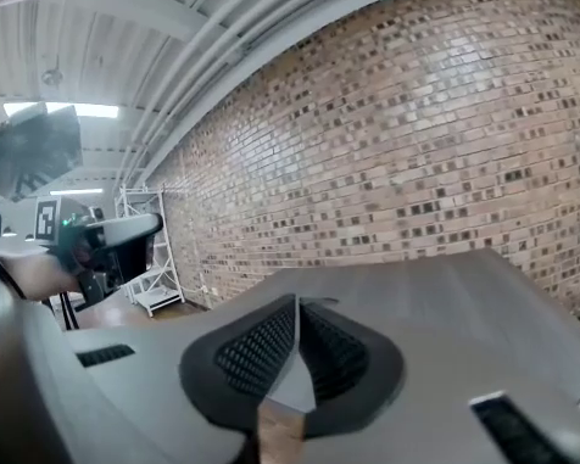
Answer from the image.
> For this image, is pixel (156,66) less than 60 cm away from the camera?
No.
> For this image, is pixel (174,314) less than 180 cm away from the camera?
No.
> For this image, is pixel (374,234) less than 40 cm away from the camera?
No.
> For this image, is pixel (442,152) less than 36 cm away from the camera?
No.
> For this image, is pixel (171,225) less than 500 cm away from the camera?
Yes.
